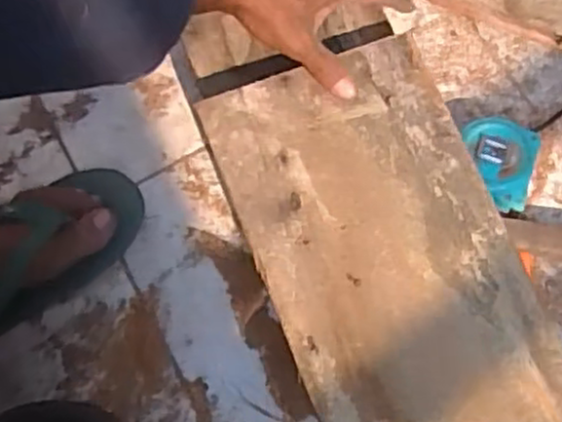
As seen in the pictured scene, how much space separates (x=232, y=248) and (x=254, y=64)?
171mm

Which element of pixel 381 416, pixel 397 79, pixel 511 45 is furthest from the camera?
pixel 511 45

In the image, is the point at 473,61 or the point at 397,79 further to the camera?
the point at 473,61

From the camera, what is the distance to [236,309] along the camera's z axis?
639 mm

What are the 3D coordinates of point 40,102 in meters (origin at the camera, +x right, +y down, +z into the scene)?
(-0.231, -0.105, 0.719)

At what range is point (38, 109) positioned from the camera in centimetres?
72.0

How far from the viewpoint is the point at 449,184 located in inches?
20.17

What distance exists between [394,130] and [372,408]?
19.7 cm

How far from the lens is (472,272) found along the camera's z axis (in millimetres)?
491

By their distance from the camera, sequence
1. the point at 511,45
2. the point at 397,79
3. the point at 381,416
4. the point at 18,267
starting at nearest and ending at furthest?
the point at 381,416 < the point at 397,79 < the point at 18,267 < the point at 511,45

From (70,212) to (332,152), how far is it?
25.2 cm

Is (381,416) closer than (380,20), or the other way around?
(381,416)

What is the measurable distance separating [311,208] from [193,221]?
0.636 feet

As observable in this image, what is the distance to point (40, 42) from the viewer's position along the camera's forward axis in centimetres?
40.9

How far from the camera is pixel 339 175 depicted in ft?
1.682

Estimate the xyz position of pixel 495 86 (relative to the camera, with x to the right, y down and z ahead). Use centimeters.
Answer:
(20.7, -12.1, 68.3)

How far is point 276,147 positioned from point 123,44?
128 millimetres

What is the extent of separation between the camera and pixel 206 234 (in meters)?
0.664

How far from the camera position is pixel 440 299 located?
0.486m

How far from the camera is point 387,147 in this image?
0.520 metres

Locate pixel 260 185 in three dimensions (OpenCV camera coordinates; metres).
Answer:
(-0.013, -0.018, 0.509)

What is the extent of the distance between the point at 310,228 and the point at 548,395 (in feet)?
0.631

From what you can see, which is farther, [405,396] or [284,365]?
[284,365]
